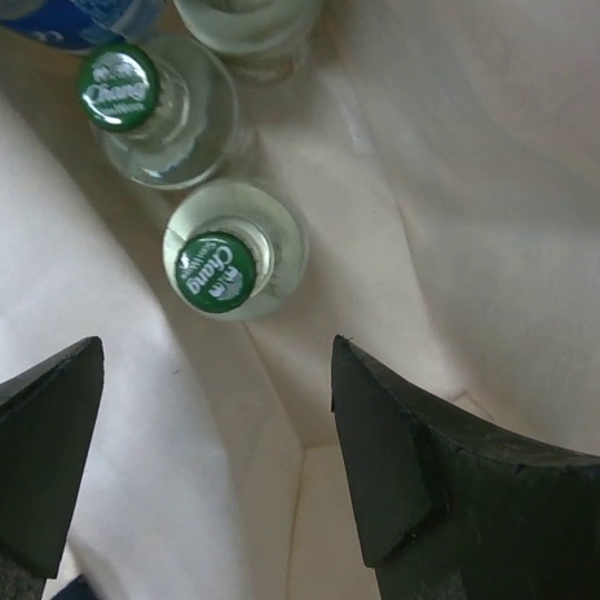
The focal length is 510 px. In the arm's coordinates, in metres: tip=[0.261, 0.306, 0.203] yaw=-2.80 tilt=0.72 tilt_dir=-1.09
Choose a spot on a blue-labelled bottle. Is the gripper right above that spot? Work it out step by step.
Blue-labelled bottle: pixel (67, 5)
Where the gripper would land: (239, 307)
Gap right in the image ≈ -0.052 m
Gap up in the image ≈ 0.107 m
Image right, in the arm's axes = (cos(yaw), sin(yaw)) = (cos(-2.80), sin(-2.80)) = (-0.942, -0.335)
Image up, in the arm's axes = (-sin(yaw), cos(yaw)) = (0.335, -0.942)
Move = gap right * image right + gap up * image up = -0.052 * (-0.942, -0.335) + 0.107 * (0.335, -0.942) = (0.085, -0.083) m
Goal = tip + move = (0.261, 0.306) + (0.085, -0.083) = (0.346, 0.223) m
Length of the move = sqrt(0.085^2 + (-0.083)^2) = 0.119 m
Lined up (within 0.02 m)? 0.119 >= 0.02, so no
